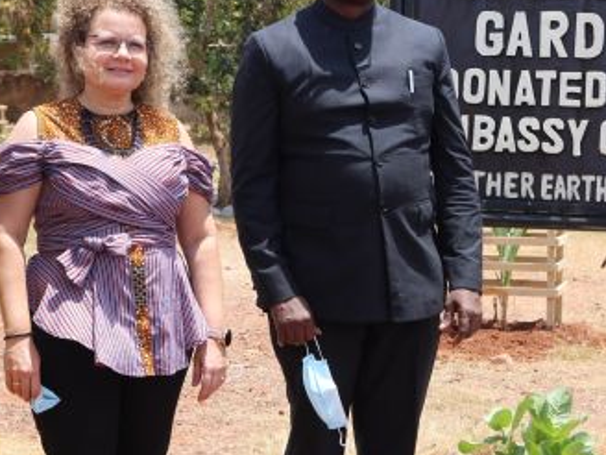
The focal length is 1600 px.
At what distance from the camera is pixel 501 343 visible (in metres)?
10.2

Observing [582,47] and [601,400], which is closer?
[582,47]

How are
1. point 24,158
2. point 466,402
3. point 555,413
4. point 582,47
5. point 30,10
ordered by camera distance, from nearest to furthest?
point 24,158, point 582,47, point 555,413, point 466,402, point 30,10

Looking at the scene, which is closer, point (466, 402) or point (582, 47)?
point (582, 47)

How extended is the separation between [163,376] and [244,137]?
0.64 metres

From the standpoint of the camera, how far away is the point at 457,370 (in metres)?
9.36

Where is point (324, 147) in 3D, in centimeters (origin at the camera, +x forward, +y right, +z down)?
(401, 5, -20)

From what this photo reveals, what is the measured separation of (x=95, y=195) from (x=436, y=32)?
3.40 ft

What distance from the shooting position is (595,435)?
25.2 ft

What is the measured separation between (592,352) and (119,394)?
6557 millimetres

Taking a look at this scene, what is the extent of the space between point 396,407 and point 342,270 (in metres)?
0.41

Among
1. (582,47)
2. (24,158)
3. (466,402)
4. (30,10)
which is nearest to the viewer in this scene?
(24,158)

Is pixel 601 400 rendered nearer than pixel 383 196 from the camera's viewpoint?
No

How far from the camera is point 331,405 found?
3.96 meters

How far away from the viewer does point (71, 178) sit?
385cm

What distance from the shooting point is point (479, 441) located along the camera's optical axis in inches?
285

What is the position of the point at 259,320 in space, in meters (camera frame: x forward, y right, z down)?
(10.69, -0.29, 0.62)

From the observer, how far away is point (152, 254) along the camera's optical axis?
153 inches

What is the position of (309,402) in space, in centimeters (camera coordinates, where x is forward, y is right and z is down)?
(406, 2, 44)

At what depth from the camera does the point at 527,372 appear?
9.38 m

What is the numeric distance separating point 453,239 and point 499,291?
6527mm

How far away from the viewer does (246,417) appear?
312 inches

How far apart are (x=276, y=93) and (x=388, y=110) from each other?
29 centimetres
